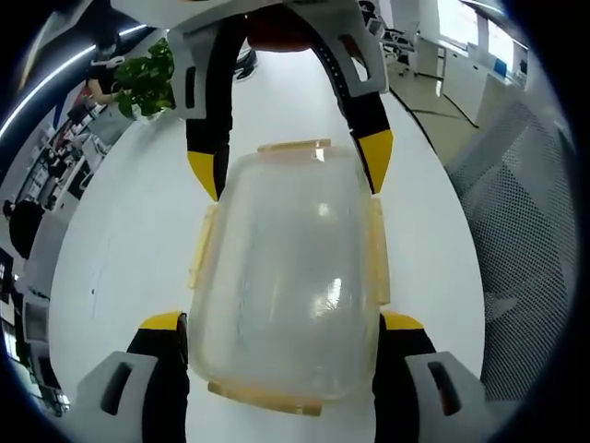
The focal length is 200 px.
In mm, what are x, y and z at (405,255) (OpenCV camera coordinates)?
(107, 29, 160)

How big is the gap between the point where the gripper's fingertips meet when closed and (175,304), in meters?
0.149

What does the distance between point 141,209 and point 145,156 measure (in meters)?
0.234

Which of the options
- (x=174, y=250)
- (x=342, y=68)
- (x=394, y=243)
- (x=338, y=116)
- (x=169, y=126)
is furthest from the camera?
(x=169, y=126)

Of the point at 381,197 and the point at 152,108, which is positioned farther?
the point at 152,108

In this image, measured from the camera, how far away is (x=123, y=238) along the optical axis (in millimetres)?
265

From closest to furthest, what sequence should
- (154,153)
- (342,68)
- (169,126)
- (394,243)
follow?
(342,68)
(394,243)
(154,153)
(169,126)

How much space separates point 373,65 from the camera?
0.070 meters

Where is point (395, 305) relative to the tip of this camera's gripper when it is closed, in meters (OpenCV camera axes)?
(0.094, 0.020, 0.017)

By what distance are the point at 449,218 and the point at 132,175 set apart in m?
0.641

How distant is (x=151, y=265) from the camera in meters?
0.218

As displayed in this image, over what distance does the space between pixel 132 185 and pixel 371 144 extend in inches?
19.74

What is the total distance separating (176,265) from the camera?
20.9 cm

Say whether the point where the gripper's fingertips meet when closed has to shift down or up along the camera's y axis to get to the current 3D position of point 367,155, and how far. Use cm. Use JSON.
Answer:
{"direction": "up", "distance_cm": 9.2}

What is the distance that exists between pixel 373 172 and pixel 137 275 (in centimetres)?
31.7

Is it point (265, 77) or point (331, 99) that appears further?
point (265, 77)

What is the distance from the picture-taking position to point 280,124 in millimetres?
302

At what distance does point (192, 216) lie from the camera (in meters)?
0.241

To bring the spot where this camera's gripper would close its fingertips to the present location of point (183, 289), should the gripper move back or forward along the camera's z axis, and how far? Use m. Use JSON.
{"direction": "forward", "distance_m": 0.067}

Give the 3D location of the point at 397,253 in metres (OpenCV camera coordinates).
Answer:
(0.100, 0.028, 0.163)

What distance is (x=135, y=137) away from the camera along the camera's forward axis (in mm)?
568

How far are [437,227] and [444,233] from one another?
0.42 inches

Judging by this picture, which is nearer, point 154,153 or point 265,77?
point 154,153

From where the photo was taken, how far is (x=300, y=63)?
49.5cm

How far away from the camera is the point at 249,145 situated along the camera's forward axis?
11.38 inches

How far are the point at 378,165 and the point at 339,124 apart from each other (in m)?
0.203

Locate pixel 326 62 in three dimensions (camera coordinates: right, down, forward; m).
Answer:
(0.019, -0.086, 0.076)
